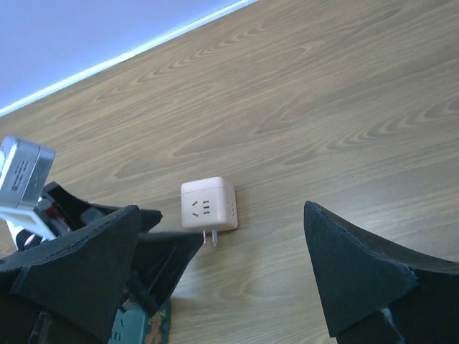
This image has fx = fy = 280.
- the plug at (209, 209) left/right of gripper: left
- the plug at (209, 209) forward separation from the gripper tips along the gripper's pointing direction: 98 mm
